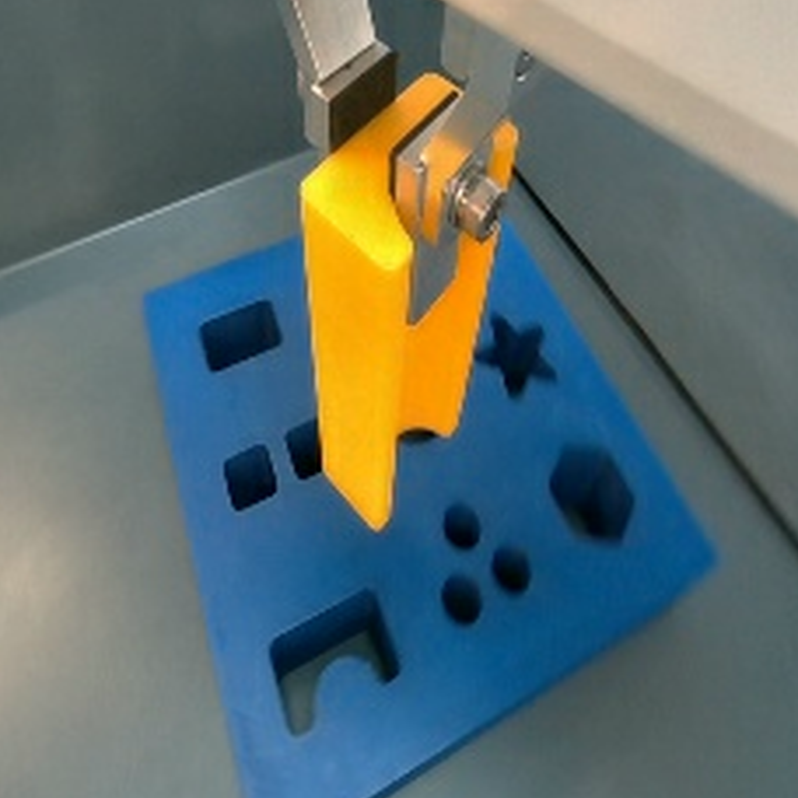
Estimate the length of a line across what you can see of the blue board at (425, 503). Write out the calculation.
Physical size ≈ 23.3 cm
Endpoints: (194, 554), (652, 454)
Apparent size = √((652 − 194)² + (554 − 454)²) = 469 px
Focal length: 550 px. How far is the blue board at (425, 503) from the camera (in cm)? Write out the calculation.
Distance = focal length × physical size ÷ apparent size = 550 × 23.3 ÷ 469 = 27.3 cm
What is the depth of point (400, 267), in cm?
11.8
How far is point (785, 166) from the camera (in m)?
0.06
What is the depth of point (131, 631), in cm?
28.3
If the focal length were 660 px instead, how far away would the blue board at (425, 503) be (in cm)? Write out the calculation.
Distance = focal length × physical size ÷ apparent size = 660 × 23.3 ÷ 469 = 32.8 cm
